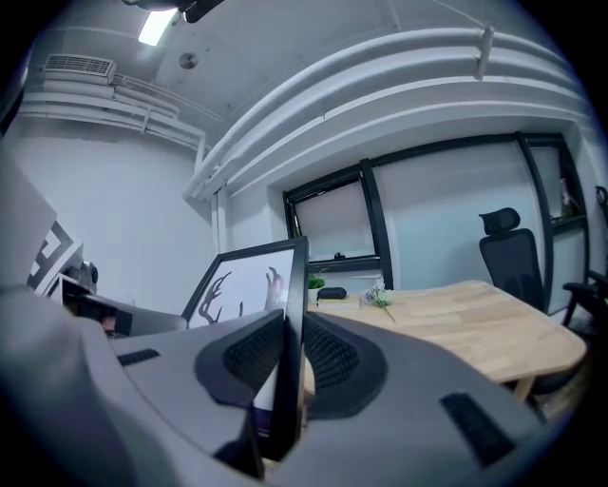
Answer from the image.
Question: Who's closer to the camera, pixel 227,239 or pixel 306,119? Tell me briefly.
Answer: Pixel 306,119 is nearer.

Question: Straight-line distance, pixel 351,228 to pixel 344,237? Tell me briefly.
Answer: Roughly 0.11 m in a straight line.

Question: what depth is pixel 351,228 at
Tell me briefly.
Answer: Maybe 1.35 m.

